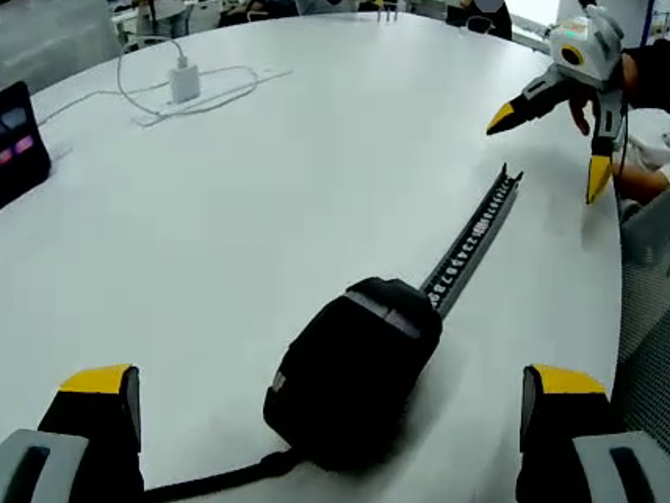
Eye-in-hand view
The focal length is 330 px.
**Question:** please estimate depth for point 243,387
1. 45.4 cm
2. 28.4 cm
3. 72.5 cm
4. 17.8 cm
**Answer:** 4. 17.8 cm

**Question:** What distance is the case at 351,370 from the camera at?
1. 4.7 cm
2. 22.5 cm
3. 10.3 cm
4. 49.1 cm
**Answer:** 3. 10.3 cm

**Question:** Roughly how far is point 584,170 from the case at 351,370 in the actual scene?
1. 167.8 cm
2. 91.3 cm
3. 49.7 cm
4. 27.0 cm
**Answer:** 3. 49.7 cm

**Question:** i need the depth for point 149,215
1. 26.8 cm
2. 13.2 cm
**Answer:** 1. 26.8 cm

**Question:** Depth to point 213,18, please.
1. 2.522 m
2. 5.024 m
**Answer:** 1. 2.522 m

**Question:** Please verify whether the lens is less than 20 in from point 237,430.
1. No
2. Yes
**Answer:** 2. Yes

